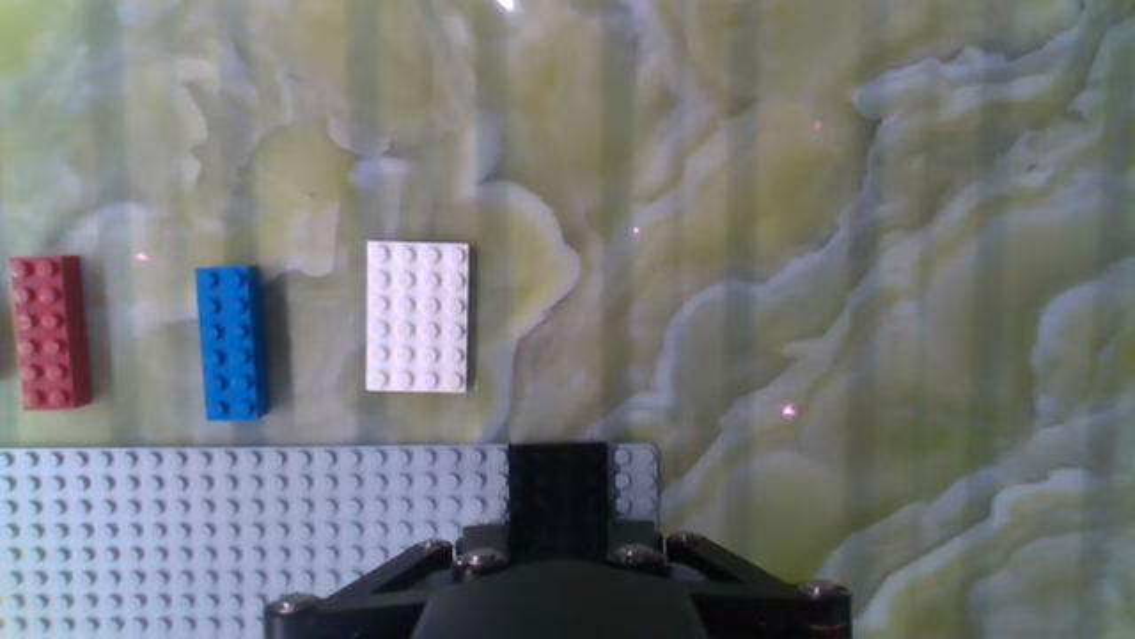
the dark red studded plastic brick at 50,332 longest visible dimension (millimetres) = 47
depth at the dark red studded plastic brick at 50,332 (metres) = 0.247
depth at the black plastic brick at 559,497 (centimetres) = 24.7
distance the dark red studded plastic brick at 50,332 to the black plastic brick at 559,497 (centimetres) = 16.5
